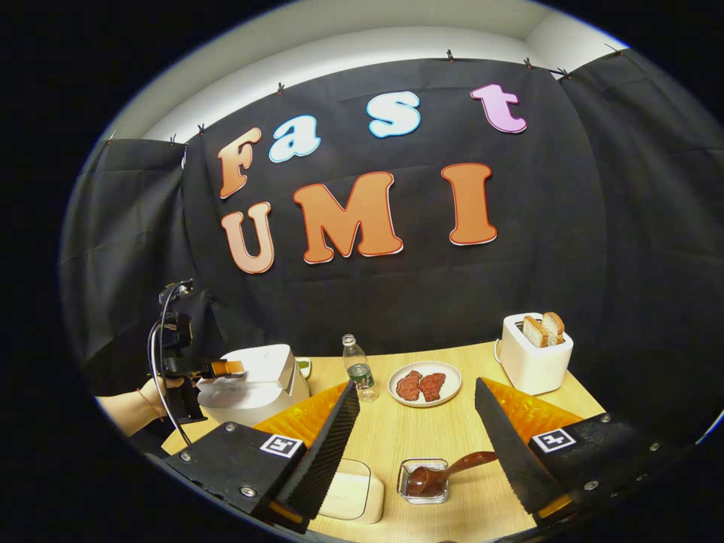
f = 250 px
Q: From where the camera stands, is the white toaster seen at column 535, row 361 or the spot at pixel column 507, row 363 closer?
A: That would be the white toaster seen at column 535, row 361.
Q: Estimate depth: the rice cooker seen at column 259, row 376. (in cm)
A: Depth: 41.7 centimeters.
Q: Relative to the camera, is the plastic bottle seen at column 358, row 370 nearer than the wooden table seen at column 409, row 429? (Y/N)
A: N
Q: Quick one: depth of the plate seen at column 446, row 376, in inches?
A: Estimated at 21.7 inches.
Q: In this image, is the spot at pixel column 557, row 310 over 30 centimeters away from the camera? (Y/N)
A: Y
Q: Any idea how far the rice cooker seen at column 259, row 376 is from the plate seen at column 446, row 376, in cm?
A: 45.3 centimeters or so.
